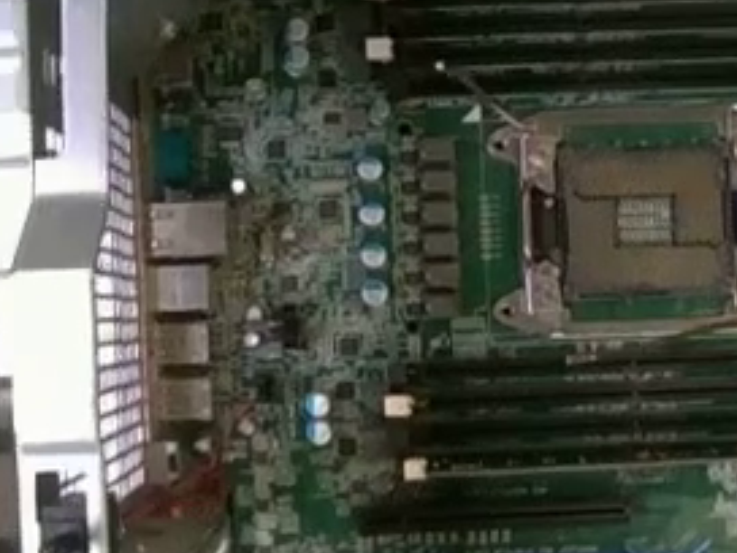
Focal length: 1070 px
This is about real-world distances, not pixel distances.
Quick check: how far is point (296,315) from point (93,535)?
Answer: Approximately 0.153 m
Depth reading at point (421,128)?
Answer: Approximately 0.361 m
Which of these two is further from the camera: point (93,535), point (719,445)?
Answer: Point (719,445)
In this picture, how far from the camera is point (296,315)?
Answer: Approximately 0.353 m
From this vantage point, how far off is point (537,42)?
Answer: Approximately 0.361 m
